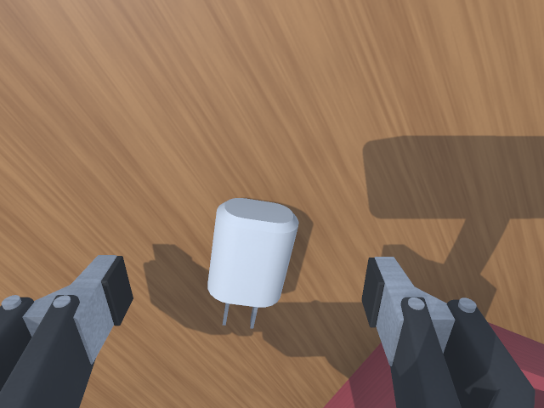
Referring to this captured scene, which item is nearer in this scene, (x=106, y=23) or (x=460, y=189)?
(x=106, y=23)

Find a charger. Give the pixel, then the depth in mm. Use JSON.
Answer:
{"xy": [251, 253], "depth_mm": 130}

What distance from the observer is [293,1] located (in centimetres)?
11.1

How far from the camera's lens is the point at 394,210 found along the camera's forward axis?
147 millimetres

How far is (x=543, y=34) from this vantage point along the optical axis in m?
0.12

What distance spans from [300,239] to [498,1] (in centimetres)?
10.9

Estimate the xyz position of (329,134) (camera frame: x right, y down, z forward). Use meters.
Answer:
(0.022, -0.026, 0.131)

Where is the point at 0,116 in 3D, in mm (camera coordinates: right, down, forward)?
(-98, -32, 126)

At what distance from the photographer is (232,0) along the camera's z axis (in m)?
0.11

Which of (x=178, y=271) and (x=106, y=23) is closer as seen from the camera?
(x=106, y=23)

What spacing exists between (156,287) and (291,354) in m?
0.08

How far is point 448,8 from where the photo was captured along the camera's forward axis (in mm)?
112

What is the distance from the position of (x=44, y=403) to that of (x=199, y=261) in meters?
0.08

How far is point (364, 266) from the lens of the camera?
0.16 m

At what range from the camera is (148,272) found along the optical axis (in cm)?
16.0

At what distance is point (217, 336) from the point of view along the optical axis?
0.18 metres

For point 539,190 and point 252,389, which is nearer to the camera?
point 539,190

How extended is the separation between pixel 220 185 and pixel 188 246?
0.110ft
